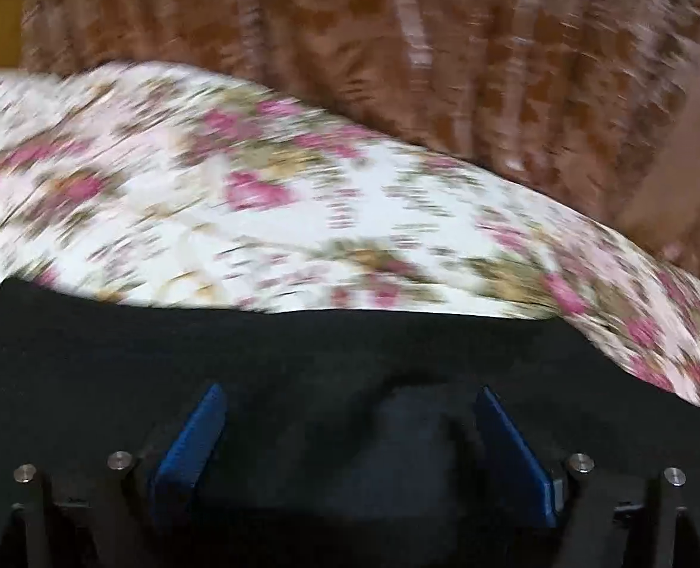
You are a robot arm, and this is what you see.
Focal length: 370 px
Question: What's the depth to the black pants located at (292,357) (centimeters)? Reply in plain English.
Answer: Roughly 12.4 cm from the viewpoint.

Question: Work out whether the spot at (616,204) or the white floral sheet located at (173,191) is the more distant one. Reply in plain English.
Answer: The spot at (616,204) is further.

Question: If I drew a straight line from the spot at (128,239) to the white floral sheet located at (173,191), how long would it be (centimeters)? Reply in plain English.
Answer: roughly 6.1 cm

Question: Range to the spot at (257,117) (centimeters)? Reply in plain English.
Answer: Around 37.8 cm.

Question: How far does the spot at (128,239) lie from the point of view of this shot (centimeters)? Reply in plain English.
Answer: Somewhere near 19.9 cm.

